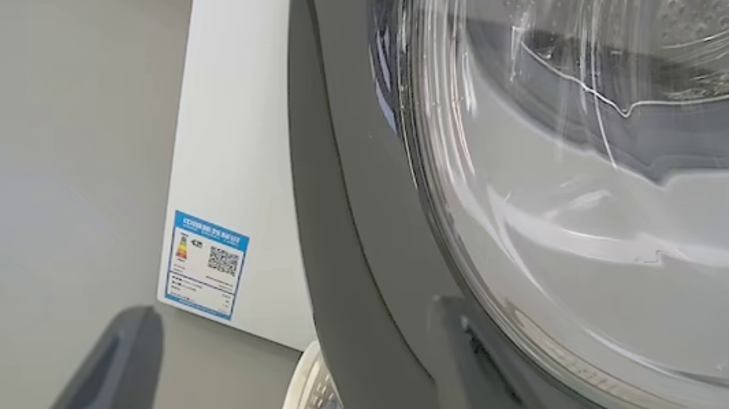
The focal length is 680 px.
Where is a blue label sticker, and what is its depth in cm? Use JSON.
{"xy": [209, 248], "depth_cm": 55.4}
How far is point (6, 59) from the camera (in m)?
0.873
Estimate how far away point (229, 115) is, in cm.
47.5
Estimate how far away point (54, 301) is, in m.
0.602
